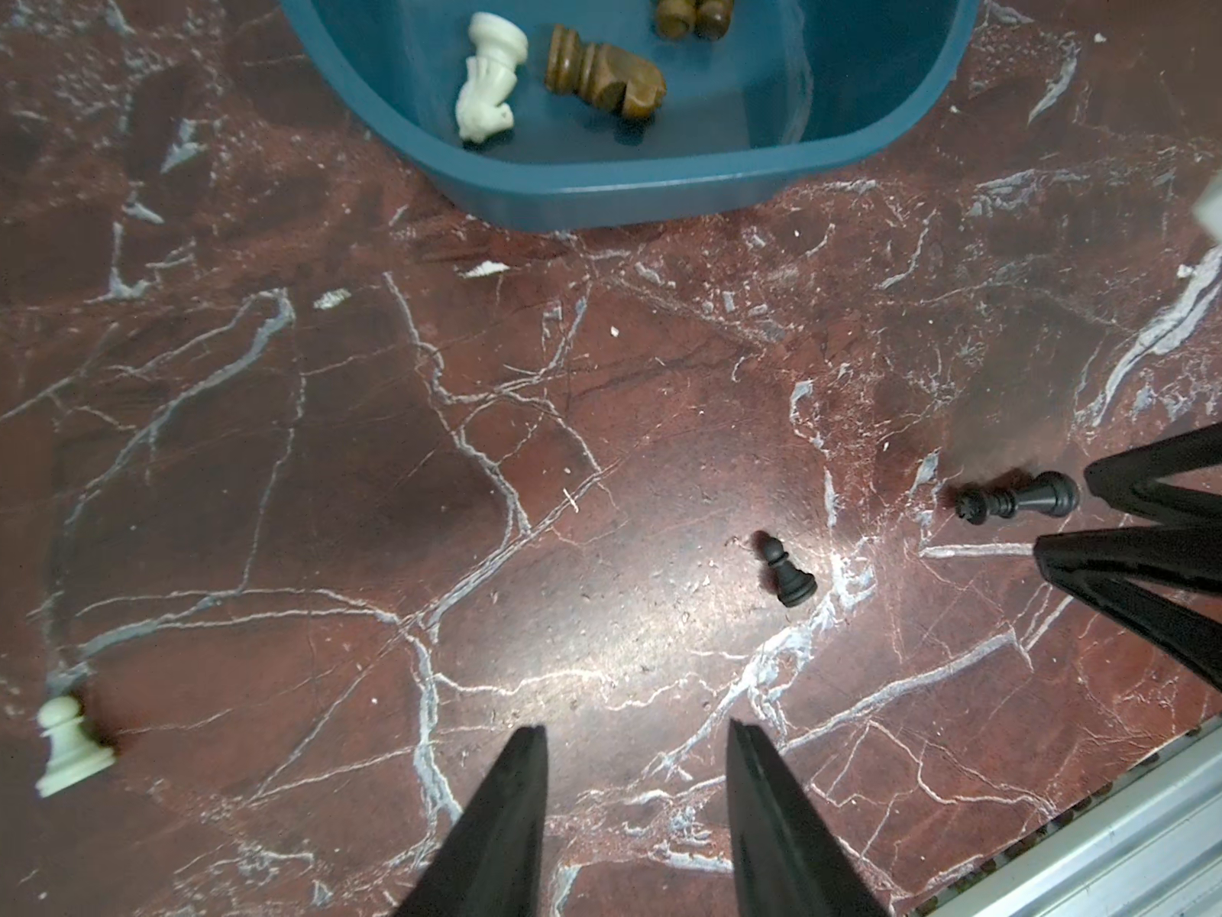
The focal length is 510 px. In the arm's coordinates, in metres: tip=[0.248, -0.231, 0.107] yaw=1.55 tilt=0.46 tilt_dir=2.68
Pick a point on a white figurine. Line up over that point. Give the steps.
White figurine: at (79, 756)
Spot straight below the gripper: (582, 589)
Offset right in the image ≈ -0.151 m
Offset up in the image ≈ -0.036 m
Image right, in the arm's axes = (cos(yaw), sin(yaw)) = (cos(1.55), sin(1.55)) = (0.021, 1.000)
Image up, in the arm's axes = (-sin(yaw), cos(yaw)) = (-1.000, 0.021)
Move = offset right × image right + offset up × image up = -0.151 × (0.021, 1.000) + (-0.036) × (-1.000, 0.021) = (0.033, -0.152) m
Goal = tip + move = (0.248, -0.231) + (0.033, -0.152) = (0.281, -0.383) m
Length of the move = √(0.033² + (-0.152)²) = 0.156 m
Lined up to begin with (within 0.02 m)? 0.156 ≥ 0.02, so no
